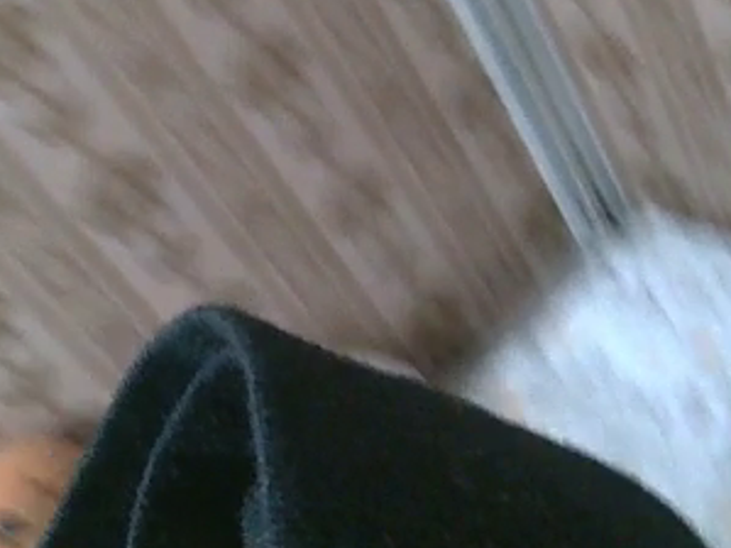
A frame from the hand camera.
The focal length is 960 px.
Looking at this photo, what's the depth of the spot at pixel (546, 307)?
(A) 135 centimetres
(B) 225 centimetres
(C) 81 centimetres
(C) 81 centimetres

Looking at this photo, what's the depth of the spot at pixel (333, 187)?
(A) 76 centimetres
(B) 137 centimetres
(A) 76 centimetres

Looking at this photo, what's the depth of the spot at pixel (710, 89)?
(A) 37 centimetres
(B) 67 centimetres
(B) 67 centimetres

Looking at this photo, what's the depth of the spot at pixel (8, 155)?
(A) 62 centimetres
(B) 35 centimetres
(A) 62 centimetres

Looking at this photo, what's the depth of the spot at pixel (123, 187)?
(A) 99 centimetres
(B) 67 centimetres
(B) 67 centimetres

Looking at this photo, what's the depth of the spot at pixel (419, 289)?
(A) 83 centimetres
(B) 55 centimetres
(A) 83 centimetres

